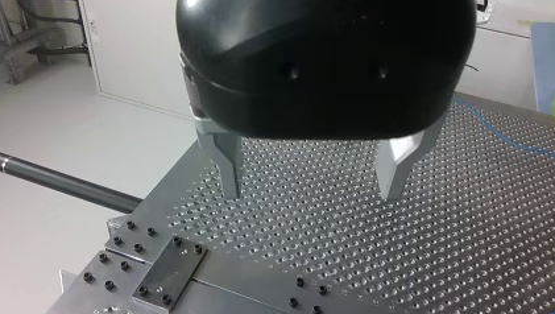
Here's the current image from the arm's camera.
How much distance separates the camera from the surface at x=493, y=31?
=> It's 130.9 centimetres away.
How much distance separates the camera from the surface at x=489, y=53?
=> It's 134.7 centimetres away.
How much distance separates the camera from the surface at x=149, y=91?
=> It's 189.5 centimetres away.
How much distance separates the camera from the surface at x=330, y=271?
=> It's 52.8 centimetres away.
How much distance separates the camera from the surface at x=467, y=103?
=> It's 94.1 centimetres away.
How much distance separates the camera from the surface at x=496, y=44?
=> It's 132.4 centimetres away.
